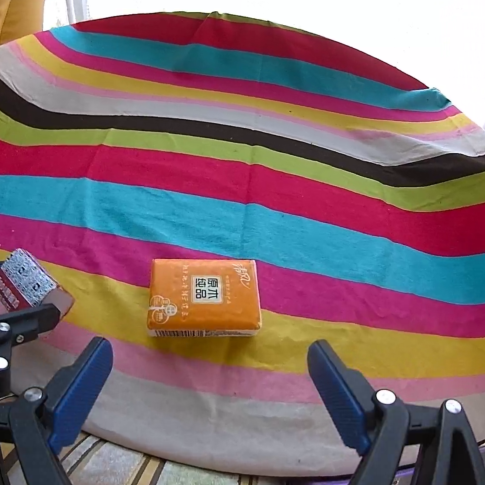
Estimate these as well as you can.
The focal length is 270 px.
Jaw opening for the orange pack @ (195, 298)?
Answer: Roughly 72 mm
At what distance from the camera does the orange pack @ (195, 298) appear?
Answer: Roughly 172 mm
